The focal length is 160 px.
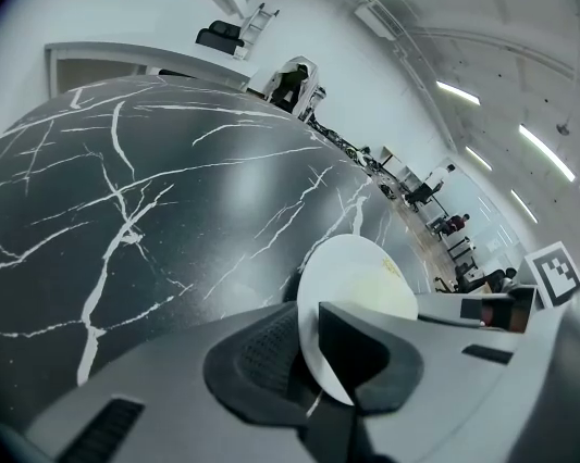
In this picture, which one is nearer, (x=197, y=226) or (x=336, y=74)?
(x=197, y=226)

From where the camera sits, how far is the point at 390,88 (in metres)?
2.919

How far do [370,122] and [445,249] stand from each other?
14.633ft

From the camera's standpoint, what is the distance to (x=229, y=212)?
139 millimetres

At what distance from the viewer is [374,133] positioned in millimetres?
3957

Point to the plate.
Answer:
(354, 285)

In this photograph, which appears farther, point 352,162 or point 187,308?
point 352,162

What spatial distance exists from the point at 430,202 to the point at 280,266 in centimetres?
577.8

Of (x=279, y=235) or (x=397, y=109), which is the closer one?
(x=279, y=235)

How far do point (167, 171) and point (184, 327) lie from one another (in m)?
0.130

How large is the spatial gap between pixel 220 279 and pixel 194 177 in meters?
0.099

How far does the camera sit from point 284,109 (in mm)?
2070

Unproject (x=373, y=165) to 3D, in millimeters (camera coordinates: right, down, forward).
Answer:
(2325, -1853, 4019)

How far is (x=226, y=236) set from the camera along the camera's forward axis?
0.413ft

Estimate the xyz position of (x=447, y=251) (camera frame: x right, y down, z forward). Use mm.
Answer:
(4753, 697, 3677)

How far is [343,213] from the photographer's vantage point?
0.235m

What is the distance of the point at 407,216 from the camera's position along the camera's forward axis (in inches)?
124.65

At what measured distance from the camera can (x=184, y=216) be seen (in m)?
0.117
